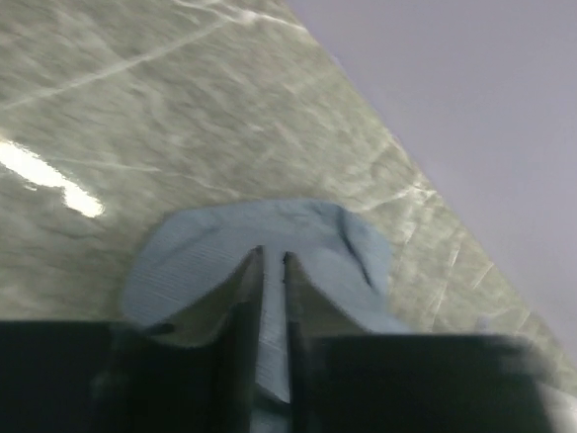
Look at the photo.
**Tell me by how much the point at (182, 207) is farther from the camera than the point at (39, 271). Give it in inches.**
2.1

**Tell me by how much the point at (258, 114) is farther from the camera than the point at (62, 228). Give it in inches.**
3.2

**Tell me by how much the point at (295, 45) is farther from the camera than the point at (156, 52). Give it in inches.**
2.8

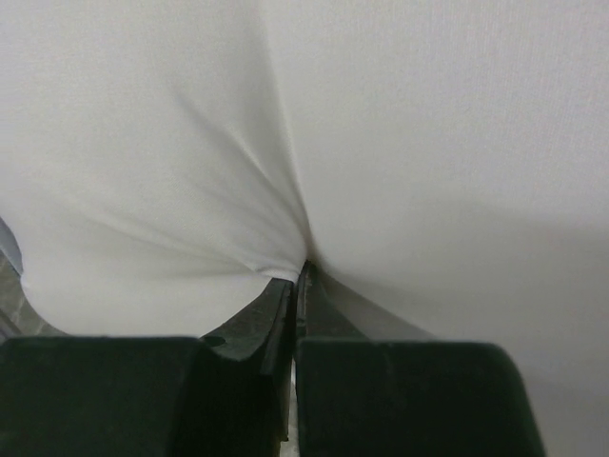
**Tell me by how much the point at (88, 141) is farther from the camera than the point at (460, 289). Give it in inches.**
1.1

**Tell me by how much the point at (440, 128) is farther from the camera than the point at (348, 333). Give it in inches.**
1.0

